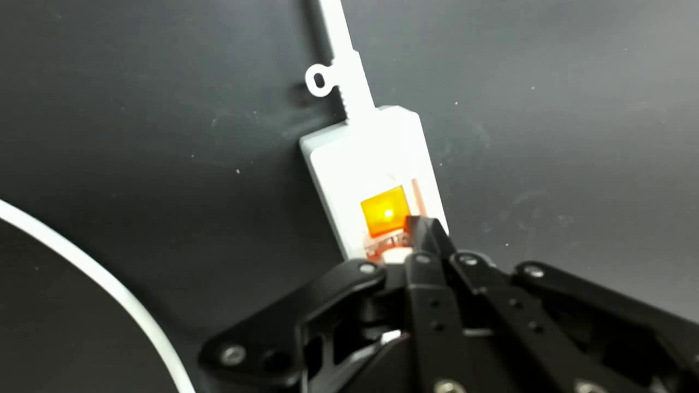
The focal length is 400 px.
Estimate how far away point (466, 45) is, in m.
0.210
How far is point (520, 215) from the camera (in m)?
0.252
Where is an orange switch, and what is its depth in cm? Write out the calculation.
Location: (383, 211)
Edge pixels: (365, 219), (407, 205)
Size in the image = sqrt((407 - 365)^2 + (219 - 205)^2) = 44 px
True size: about 2.1 cm
Distance = focal length * true size / size in the image = 400 * 2.1 / 44 = 19.1 cm
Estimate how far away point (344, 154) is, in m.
0.175
